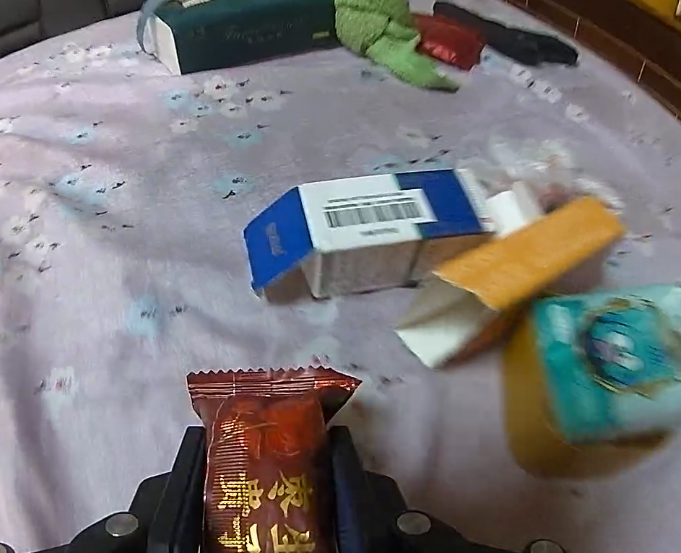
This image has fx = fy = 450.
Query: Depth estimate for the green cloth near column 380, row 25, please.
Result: Close to 325 mm.
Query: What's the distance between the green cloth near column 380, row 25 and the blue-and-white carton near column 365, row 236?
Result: It comes to 257 mm.
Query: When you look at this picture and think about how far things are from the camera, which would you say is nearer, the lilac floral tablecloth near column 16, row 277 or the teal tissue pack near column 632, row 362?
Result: The teal tissue pack.
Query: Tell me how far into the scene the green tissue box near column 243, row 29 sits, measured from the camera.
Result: 307 mm.
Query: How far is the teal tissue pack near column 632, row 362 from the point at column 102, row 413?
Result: roughly 190 mm
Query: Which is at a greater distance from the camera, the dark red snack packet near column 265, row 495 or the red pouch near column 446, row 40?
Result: The red pouch is the farther one.
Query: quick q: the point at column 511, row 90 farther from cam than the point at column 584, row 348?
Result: yes
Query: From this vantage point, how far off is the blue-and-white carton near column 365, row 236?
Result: It's roughly 159 mm from the lens.
